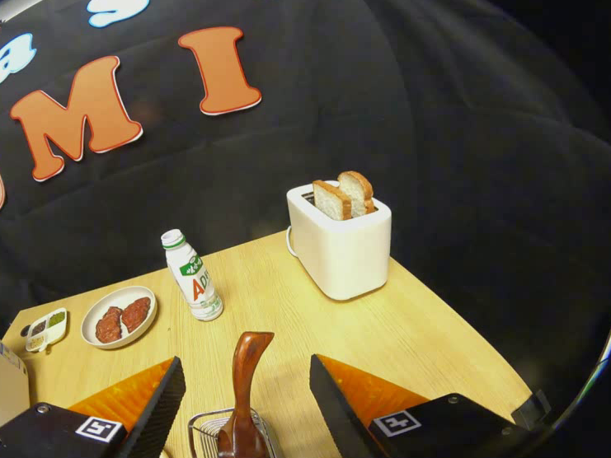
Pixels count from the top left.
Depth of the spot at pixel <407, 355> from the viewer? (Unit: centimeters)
The spot at pixel <407, 355> sits about 30.6 cm away.
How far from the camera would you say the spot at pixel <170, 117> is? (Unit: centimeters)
I'd say 53.3 cm.
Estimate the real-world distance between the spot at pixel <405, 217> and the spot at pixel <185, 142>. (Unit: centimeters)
Around 74.7 cm.
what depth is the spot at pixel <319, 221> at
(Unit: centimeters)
38.2 cm or so.
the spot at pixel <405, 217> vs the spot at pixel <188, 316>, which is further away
Farther: the spot at pixel <405, 217>
